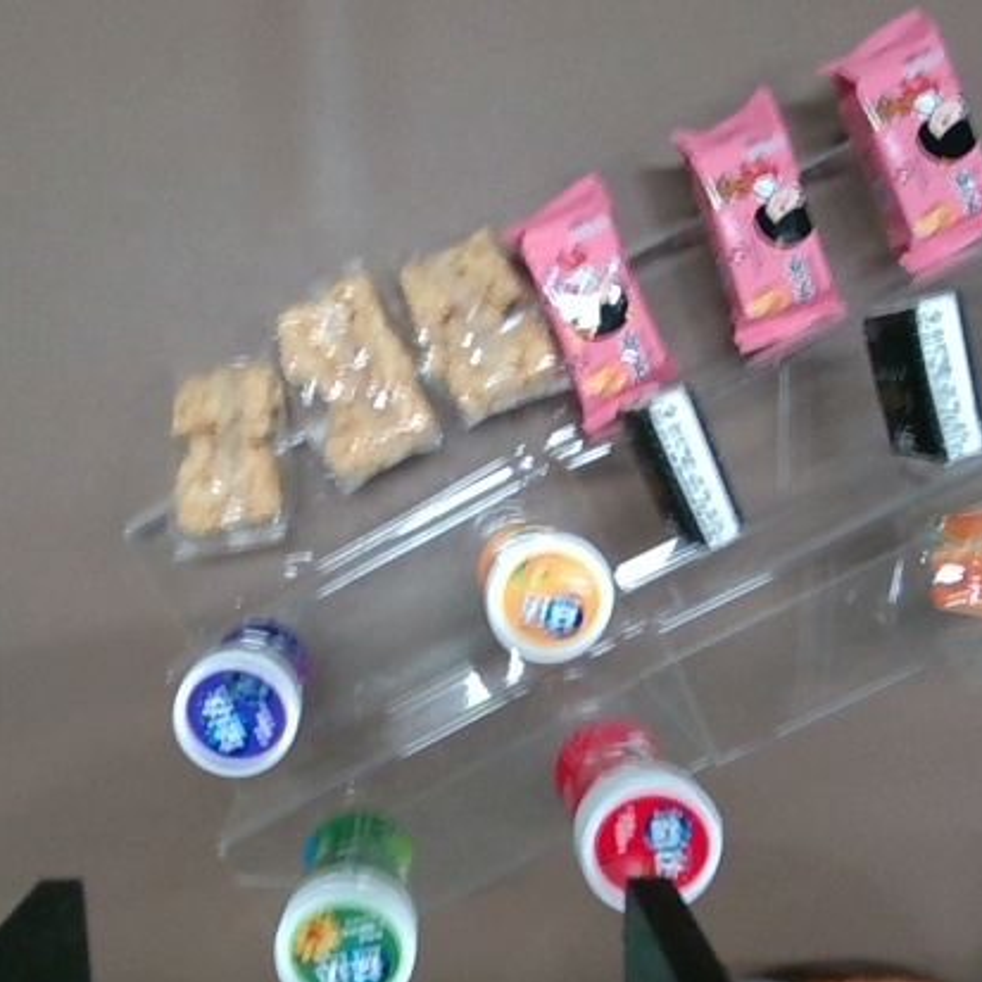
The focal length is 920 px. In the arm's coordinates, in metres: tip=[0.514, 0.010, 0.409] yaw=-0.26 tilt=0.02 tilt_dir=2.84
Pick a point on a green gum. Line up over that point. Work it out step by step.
Green gum: at (345, 938)
Going straight down, the gripper lands at: (420, 572)
Error right in the image: about -0.026 m
Error up in the image: about -0.113 m
Image right, in the arm's axes = (cos(yaw), sin(yaw)) = (cos(-0.26), sin(-0.26)) = (0.966, -0.257)
Image up, in the arm's axes = (-sin(yaw), cos(yaw)) = (0.257, 0.966)
Move = error right * image right + error up * image up = -0.026 * (0.966, -0.257) + (-0.113) * (0.257, 0.966) = (-0.054, -0.102) m
Target = tip + move = (0.514, 0.010) + (-0.054, -0.102) = (0.460, -0.092) m
Distance to move = sqrt((-0.054)^2 + (-0.102)^2) = 0.115 m
Lined up before the move (within 0.02 m)? 0.115 >= 0.02, so no
